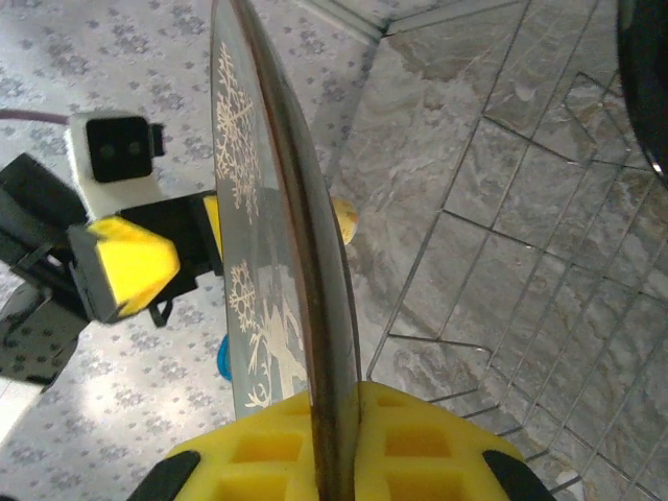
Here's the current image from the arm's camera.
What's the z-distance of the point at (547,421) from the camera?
0.334 metres
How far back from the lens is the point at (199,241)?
0.296 metres
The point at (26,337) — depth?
0.304 metres
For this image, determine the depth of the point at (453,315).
0.439 metres
